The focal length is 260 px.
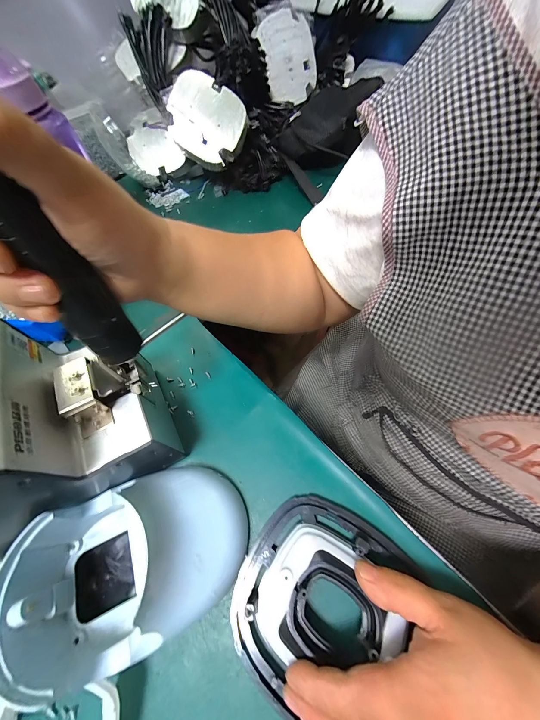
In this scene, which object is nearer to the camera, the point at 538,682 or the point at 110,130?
the point at 538,682

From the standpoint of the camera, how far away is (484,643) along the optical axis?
15.2cm

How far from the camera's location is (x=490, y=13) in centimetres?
14.4

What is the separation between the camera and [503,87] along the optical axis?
5.64 inches

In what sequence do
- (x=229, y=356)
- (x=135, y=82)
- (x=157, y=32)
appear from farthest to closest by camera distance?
(x=135, y=82), (x=157, y=32), (x=229, y=356)

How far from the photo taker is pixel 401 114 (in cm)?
18.9

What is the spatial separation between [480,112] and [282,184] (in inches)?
17.00

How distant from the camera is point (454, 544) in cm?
33.4

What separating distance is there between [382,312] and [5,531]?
37.0cm

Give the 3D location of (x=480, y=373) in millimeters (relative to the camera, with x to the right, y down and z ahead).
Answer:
(147, 9, 178)

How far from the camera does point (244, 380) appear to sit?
0.304 m

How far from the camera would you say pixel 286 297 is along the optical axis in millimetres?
251

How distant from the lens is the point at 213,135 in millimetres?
445

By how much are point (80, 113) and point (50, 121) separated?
9.12 inches

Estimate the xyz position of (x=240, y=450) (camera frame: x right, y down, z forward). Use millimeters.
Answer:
(-32, 96, 270)

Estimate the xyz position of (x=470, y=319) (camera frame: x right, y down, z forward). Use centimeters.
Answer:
(13.6, -2.7, 17.3)

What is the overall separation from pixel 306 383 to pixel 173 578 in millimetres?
402

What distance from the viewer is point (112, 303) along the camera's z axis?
0.572ft

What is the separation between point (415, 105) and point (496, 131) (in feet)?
0.209

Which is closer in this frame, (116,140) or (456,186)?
(456,186)

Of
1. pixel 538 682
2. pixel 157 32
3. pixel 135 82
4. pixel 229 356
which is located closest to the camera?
pixel 538 682

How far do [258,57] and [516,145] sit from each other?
1.688 ft

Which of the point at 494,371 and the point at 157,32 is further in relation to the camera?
the point at 157,32
